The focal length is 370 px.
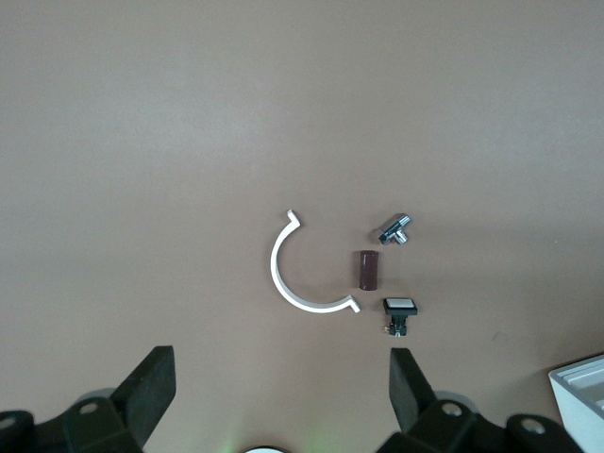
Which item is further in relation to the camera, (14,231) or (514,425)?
(14,231)

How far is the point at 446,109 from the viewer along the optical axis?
0.56m

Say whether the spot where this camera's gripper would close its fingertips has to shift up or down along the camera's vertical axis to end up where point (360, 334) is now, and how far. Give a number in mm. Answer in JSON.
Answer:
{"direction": "down", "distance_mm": 118}

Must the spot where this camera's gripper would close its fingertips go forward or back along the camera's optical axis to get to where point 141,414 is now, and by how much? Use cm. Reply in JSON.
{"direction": "back", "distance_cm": 4.2}

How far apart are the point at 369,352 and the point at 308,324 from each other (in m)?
0.12

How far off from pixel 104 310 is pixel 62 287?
0.08 m

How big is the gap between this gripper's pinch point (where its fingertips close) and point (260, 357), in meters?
0.51

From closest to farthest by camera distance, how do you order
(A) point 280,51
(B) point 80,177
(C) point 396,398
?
(C) point 396,398, (A) point 280,51, (B) point 80,177

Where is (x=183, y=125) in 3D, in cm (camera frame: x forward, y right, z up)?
(57.7, -19.2, 16.7)

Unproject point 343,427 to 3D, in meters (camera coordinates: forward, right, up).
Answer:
(0.668, 0.072, -0.361)

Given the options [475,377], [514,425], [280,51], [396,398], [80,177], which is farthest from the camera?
[475,377]

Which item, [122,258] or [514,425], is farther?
[122,258]

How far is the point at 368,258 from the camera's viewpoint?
0.59 meters

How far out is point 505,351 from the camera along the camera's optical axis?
0.63 m

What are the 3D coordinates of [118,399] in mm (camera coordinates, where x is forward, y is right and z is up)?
(116, -60, -54)

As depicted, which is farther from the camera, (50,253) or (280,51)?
(50,253)

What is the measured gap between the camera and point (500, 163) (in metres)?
0.57

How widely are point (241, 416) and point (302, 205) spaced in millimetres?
407

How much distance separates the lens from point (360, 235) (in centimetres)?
60.2

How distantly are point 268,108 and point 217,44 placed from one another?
0.12m

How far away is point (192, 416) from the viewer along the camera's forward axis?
2.206ft

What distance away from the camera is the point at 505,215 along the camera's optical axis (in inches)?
23.21

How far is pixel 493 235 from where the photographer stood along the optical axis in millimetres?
596

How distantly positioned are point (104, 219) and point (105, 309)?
6.30 inches

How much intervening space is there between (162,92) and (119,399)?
552 mm

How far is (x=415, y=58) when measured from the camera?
54.9cm

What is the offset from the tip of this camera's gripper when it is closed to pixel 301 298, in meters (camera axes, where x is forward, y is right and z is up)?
(0.457, 0.004, -0.053)
